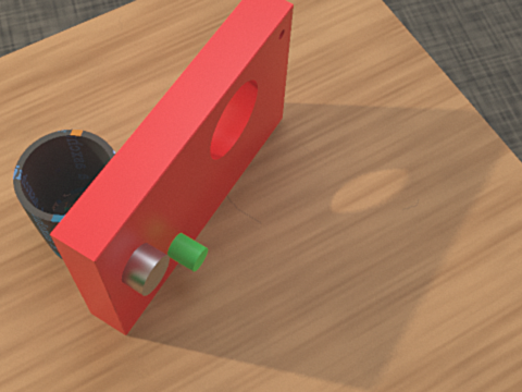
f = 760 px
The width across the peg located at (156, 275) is 0.019 meters.
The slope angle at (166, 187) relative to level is 90°.
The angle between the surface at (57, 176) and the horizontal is 87°.
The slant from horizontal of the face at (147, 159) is 0°.
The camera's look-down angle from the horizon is 62°.
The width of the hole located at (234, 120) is 0.039 meters.
